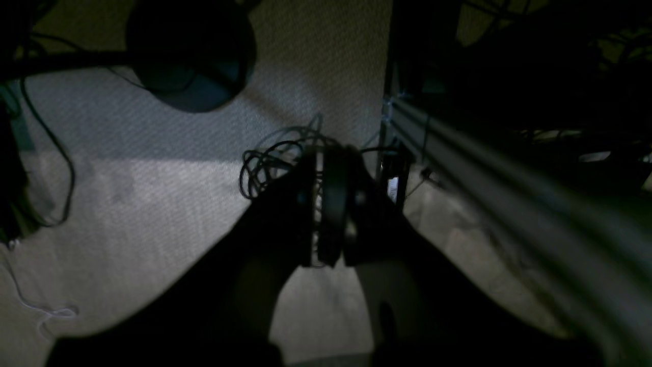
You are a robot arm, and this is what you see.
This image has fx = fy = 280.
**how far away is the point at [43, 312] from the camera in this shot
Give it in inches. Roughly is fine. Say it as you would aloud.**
Fourteen inches.

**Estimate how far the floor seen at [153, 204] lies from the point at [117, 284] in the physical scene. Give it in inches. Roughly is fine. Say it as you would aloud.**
Five inches.

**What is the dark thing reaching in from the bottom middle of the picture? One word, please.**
Gripper

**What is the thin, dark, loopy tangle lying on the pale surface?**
It looks like a bunched-up cable.

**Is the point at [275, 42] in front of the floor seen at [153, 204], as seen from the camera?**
Yes.

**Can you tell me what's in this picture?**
It's a dim view of a pale, textured floor with tangled dark cables, a dark round object near the top, and the black shape of a gripper reaching in from the bottom.

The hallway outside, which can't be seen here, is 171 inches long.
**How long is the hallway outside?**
171 inches

